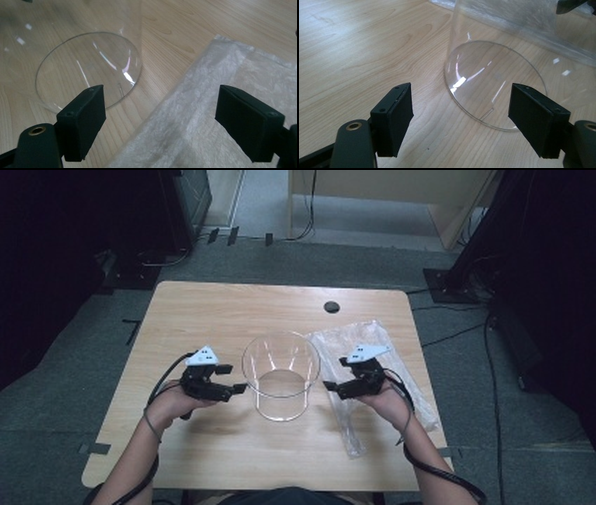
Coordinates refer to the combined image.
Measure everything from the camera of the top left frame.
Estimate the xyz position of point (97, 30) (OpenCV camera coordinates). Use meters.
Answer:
(-0.084, -0.087, 0.248)

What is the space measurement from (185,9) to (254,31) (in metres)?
0.118

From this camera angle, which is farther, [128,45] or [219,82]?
[128,45]

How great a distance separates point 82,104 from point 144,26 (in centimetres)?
20.9

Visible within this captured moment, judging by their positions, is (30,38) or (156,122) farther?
(30,38)

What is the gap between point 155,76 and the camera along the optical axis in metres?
0.194

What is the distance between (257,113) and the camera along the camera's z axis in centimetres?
6.4

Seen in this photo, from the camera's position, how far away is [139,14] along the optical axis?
268 millimetres

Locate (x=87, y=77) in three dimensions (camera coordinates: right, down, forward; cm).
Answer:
(-7.8, -0.8, 19.7)

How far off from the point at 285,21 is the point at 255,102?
0.885ft

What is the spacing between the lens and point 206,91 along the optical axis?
0.180 meters

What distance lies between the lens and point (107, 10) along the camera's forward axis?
27.9 centimetres

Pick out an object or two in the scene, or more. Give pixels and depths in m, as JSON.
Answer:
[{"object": "bag", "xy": [210, 105], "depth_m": 0.170}, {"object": "container", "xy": [87, 66], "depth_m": 0.208}]

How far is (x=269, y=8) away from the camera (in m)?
0.267

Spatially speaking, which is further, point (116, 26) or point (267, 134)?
point (116, 26)

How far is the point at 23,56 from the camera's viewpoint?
22.3 centimetres

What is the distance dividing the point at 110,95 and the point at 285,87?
208 millimetres

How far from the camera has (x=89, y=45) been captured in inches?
9.04
